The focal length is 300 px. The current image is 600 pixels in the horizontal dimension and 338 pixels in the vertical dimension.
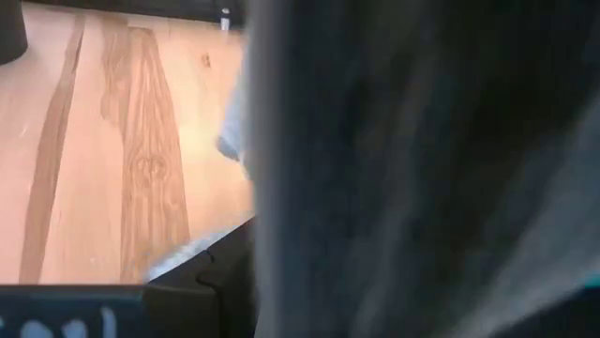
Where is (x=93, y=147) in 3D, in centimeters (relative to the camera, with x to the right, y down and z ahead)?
(-17.6, -1.9, 25.4)

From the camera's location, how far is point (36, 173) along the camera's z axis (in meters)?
0.228

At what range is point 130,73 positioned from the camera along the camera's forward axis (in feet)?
1.053

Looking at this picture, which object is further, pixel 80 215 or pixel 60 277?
pixel 80 215

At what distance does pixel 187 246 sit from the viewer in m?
0.224

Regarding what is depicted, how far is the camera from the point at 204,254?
71 millimetres

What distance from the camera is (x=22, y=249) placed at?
7.67 inches

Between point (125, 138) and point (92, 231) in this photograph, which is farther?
point (125, 138)

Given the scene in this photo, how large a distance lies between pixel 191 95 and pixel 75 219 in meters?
0.166

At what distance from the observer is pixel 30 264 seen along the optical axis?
7.52 inches

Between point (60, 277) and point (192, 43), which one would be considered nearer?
point (60, 277)

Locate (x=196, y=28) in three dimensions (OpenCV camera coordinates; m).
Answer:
(-0.142, -0.192, 0.408)

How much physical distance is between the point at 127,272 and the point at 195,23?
34.4 cm

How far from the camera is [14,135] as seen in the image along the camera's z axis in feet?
0.793

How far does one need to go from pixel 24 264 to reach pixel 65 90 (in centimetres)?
17.0

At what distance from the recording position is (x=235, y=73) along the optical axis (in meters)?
0.369

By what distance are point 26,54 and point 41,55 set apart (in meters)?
0.011
